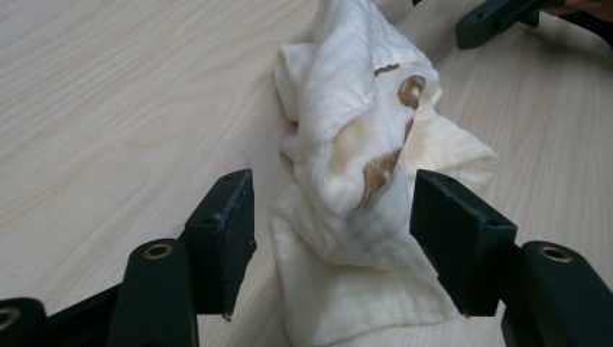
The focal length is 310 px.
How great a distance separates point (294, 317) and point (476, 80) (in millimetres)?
209

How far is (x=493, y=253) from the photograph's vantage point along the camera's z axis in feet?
0.228

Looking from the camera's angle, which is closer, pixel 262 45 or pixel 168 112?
pixel 168 112

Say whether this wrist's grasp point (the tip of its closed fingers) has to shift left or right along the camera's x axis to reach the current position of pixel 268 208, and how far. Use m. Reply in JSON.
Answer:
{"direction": "left", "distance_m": 0.028}

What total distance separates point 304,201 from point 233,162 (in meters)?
0.046

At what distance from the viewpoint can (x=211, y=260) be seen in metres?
0.070

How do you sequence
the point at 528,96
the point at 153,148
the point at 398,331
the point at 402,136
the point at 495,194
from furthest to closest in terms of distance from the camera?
1. the point at 528,96
2. the point at 495,194
3. the point at 153,148
4. the point at 398,331
5. the point at 402,136

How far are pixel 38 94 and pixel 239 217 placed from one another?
0.515ft

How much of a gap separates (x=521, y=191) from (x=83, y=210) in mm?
231

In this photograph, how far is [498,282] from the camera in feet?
0.233

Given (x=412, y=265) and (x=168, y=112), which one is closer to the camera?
(x=412, y=265)

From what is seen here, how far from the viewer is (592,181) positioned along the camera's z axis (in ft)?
0.650

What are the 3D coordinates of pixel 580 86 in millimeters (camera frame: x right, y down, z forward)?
(218, -70, 248)

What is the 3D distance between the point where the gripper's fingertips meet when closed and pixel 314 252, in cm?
4.3

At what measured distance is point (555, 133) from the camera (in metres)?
0.215

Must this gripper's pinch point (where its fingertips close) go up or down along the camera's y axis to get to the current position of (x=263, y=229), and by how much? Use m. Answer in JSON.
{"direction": "down", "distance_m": 0.019}

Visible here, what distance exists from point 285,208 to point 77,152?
0.105m

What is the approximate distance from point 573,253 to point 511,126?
17.6 centimetres

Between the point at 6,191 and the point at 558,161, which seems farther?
the point at 558,161

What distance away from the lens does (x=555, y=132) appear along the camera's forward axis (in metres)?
0.216

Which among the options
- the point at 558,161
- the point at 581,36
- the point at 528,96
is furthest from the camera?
the point at 581,36

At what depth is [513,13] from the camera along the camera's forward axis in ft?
0.682

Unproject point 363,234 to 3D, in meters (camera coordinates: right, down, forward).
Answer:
(0.020, 0.021, 0.109)

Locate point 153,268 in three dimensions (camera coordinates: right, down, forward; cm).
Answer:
(-3.0, 1.8, 6.1)

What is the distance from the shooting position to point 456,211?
3.07 inches

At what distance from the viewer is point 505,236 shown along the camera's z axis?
0.225 feet

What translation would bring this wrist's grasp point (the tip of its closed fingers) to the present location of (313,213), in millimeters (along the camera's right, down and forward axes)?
(-7, 9, 20)
